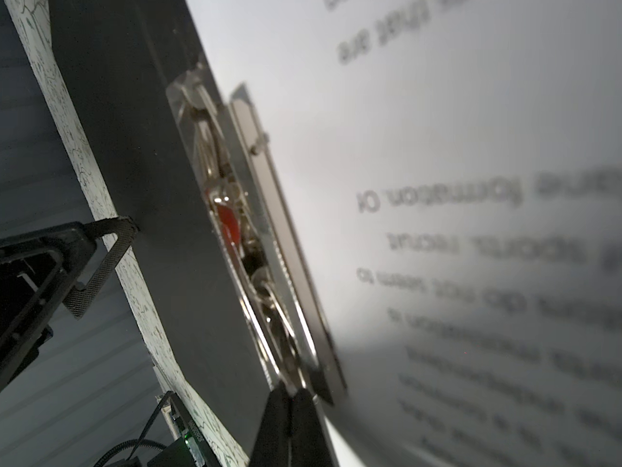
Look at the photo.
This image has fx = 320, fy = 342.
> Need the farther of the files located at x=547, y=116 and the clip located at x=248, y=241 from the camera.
clip
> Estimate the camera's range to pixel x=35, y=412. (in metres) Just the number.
0.565
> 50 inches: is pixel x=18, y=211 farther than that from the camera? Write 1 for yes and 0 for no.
0
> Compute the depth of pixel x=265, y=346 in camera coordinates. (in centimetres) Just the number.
10.6
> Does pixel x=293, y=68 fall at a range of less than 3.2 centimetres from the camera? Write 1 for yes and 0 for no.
0
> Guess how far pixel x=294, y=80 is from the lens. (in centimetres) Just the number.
5.2
